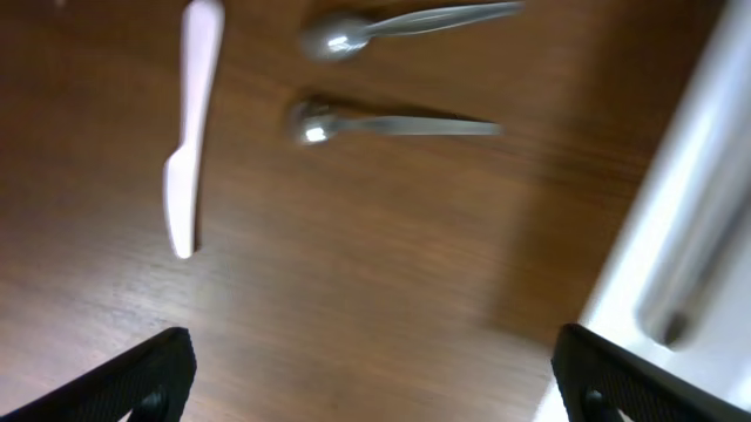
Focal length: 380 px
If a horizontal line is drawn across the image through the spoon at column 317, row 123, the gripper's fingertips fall below it.
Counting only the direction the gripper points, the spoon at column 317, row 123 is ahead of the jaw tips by 17.8 cm.
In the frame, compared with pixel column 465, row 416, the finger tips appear higher.
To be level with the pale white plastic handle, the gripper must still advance 18.8 cm.
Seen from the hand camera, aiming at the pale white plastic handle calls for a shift up.
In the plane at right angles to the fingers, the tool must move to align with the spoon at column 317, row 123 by 3.9 cm to the left and 1.5 cm up.
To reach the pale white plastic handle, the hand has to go left.
